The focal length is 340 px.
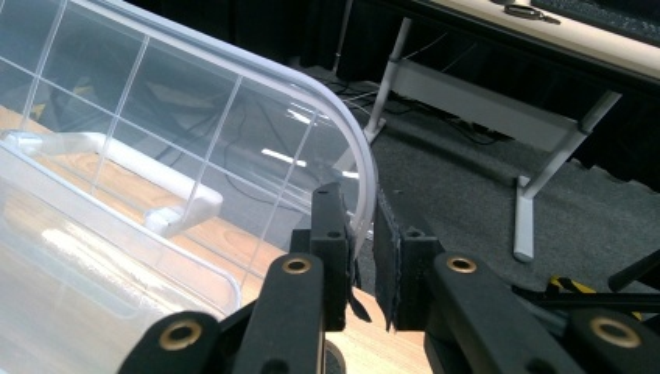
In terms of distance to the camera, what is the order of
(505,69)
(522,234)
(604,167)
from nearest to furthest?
(522,234)
(505,69)
(604,167)

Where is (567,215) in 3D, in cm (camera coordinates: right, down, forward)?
(106.2, 12.3, 149.0)

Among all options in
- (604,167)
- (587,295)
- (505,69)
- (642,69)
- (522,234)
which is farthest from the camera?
(604,167)

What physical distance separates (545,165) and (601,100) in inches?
12.20

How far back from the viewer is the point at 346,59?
1.891m

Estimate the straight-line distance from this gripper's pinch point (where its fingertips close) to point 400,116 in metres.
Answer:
1.795

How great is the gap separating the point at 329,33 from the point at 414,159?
0.864 m

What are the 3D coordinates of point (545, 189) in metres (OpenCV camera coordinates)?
(1.032, 0.005, 1.596)

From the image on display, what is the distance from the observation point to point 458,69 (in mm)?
1580

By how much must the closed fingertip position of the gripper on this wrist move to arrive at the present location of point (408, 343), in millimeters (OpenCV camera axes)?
(64, 133, 193)

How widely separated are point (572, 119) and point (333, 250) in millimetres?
1581

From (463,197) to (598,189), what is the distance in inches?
31.18

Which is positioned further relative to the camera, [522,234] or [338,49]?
[338,49]

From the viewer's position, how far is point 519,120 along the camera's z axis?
1336 millimetres

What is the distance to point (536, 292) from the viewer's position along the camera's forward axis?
117.0cm

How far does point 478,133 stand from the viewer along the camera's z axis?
1.827 meters

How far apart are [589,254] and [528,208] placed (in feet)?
0.932

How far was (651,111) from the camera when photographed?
1.490 metres

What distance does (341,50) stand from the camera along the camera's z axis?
186.3cm

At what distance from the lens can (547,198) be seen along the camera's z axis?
1550 millimetres

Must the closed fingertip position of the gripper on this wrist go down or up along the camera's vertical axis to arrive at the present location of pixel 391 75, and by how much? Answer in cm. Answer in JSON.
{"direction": "up", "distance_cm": 48.1}

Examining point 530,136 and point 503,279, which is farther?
point 530,136

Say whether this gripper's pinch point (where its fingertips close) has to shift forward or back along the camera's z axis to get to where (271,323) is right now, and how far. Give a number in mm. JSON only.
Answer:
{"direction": "back", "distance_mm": 56}

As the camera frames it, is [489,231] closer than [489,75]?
Yes

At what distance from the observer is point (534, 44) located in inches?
28.24

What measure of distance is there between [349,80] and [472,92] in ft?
2.638

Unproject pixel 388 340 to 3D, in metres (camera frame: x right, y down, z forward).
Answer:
(0.054, 0.138, 0.304)
